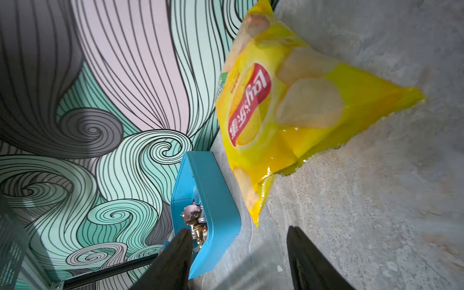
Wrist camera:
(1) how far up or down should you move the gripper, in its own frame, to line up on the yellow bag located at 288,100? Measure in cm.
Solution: 5.9 cm up
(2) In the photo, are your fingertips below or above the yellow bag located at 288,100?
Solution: below
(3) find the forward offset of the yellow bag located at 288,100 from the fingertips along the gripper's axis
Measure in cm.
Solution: 6.3 cm
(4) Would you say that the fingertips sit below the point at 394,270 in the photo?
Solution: no
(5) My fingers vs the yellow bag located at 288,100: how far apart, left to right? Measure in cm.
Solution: 3.9 cm to the right
